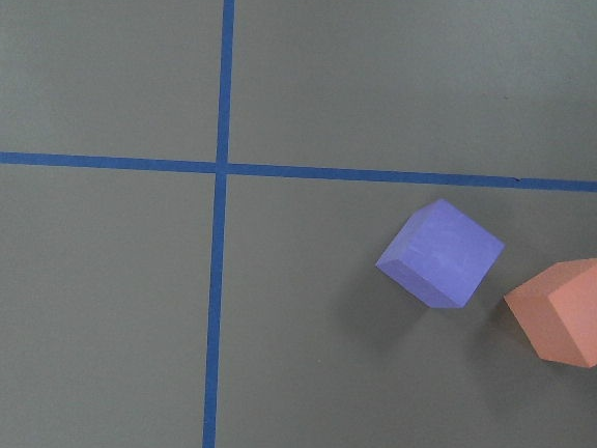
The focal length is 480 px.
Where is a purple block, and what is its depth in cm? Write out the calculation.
Location: (442, 255)
Edges: (412, 294), (469, 218)
Size in the image = √((469 − 412)² + (294 − 218)²) = 95 px
True size ≈ 7.5 cm
Distance from the camera = focal length × true size / size in the image = 480 × 7.5 / 95 = 37.9 cm
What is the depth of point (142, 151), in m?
0.413
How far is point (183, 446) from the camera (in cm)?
38.8
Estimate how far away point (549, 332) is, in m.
0.378
